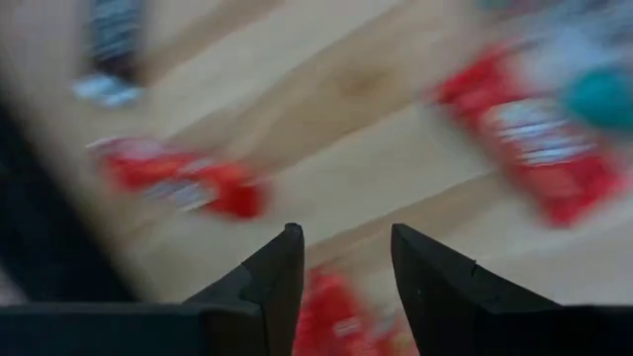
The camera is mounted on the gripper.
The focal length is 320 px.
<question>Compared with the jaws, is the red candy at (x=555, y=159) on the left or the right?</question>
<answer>right</answer>
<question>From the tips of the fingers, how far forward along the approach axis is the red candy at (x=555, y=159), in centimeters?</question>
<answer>3</answer>
